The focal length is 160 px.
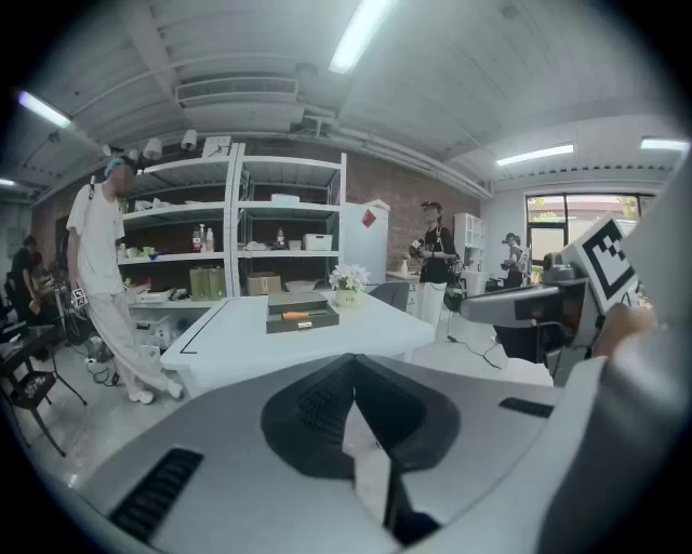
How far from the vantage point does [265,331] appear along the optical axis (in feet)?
1.532

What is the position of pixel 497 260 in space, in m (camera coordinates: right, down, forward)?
(3.484, -0.399, 3.001)

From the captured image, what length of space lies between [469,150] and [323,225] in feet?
8.297

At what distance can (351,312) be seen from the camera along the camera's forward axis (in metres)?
0.668

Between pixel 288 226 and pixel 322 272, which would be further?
pixel 322 272

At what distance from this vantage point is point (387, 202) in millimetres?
2346

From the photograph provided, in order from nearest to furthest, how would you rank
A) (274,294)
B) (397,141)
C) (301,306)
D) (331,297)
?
(301,306) → (274,294) → (331,297) → (397,141)

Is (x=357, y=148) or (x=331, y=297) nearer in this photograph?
(x=331, y=297)

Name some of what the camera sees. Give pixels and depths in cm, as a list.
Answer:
- box [304, 324]: 48.8 cm

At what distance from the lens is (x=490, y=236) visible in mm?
3140

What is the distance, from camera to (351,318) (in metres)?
0.599

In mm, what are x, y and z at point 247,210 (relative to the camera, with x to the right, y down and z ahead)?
(-939, -624, 1318)

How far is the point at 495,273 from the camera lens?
3065 millimetres

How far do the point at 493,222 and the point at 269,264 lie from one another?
15.486 feet

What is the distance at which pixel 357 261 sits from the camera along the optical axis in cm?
166.8

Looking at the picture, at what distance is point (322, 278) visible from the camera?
2143 mm

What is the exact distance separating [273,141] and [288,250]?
1.639 metres

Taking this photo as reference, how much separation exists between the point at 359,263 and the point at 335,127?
1676mm
